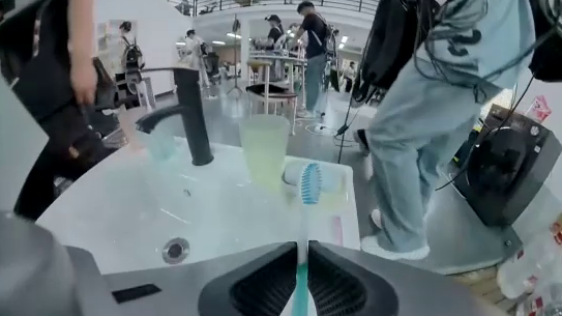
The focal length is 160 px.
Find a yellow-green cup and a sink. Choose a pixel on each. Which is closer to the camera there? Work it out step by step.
Yellow-green cup: at (265, 147), depth: about 22.3 cm
Sink: at (219, 209), depth: about 24.8 cm
Compare the depths: 22.3 < 24.8
Answer: yellow-green cup
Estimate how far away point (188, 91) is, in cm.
20.9
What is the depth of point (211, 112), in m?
2.039
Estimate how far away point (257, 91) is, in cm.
127.1
